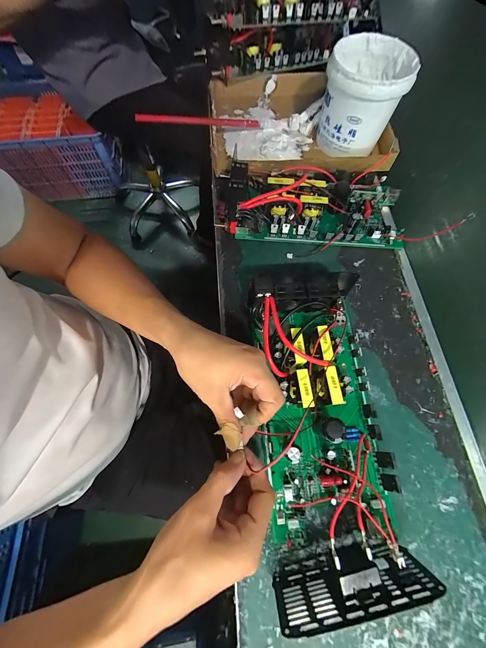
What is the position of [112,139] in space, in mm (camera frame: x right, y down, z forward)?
(-579, -820, 1153)

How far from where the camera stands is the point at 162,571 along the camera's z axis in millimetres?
176

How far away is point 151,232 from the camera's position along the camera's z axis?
1326mm

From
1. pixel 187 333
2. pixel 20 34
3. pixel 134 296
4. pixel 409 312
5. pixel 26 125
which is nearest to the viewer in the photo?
pixel 187 333

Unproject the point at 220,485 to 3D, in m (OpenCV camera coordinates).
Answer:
(-0.018, 0.132, 0.208)

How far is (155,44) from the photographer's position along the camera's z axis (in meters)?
0.781

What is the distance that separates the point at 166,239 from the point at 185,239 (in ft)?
0.358

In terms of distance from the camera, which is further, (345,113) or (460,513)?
(345,113)

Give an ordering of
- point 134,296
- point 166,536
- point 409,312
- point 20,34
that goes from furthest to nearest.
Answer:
point 20,34
point 409,312
point 134,296
point 166,536

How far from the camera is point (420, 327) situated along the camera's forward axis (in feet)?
1.145

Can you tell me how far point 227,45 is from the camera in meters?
0.441

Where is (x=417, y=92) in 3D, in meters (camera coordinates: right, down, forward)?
(0.262, -0.346, 0.382)

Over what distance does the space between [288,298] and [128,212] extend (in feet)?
4.459

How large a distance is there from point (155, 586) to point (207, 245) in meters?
1.186

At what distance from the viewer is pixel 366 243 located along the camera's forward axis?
0.394 meters

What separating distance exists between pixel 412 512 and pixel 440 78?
1.880 feet

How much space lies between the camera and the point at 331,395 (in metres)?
0.276

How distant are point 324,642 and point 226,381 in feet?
0.839

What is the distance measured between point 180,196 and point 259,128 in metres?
0.991

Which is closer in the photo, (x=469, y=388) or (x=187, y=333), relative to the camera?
(x=187, y=333)

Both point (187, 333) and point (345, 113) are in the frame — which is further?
point (345, 113)

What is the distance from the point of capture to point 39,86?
3.932ft

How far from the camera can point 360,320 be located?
0.349 metres
